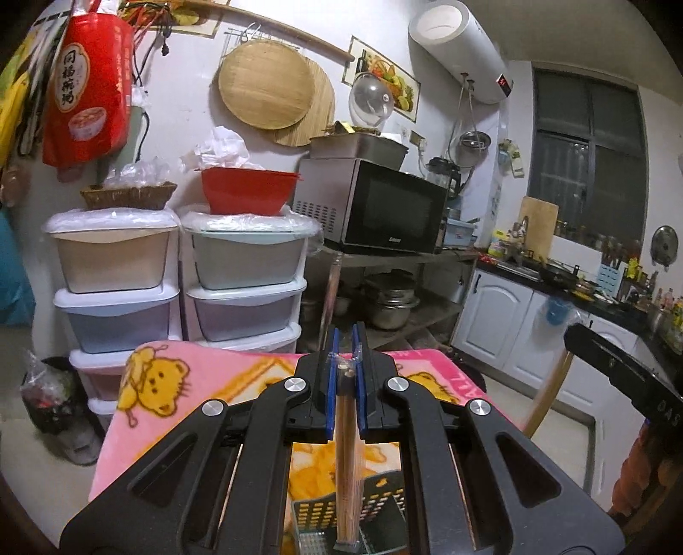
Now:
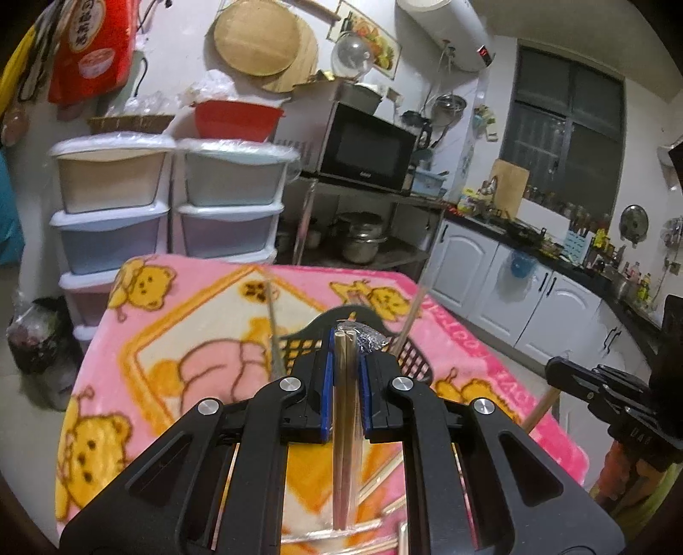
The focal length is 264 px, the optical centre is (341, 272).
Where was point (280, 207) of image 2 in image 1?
[302, 285]
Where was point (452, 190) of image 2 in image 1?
[482, 234]
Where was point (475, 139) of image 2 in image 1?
[502, 177]
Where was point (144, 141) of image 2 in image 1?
[142, 221]
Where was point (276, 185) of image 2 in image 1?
[297, 262]
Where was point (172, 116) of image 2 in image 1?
[174, 186]
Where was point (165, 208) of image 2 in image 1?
[175, 291]
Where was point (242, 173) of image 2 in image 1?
[256, 252]
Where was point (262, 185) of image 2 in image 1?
[280, 263]
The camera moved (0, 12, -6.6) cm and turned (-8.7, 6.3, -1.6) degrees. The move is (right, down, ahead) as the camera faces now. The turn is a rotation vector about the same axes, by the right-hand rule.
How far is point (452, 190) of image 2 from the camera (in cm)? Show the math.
Same point in image 1: (482, 234)
Lens distortion: too large to triangulate
Depth ≈ 190.9 cm
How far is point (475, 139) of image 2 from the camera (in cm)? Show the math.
Same point in image 1: (502, 177)
Lens distortion: too large to triangulate
Depth ≈ 184.1 cm
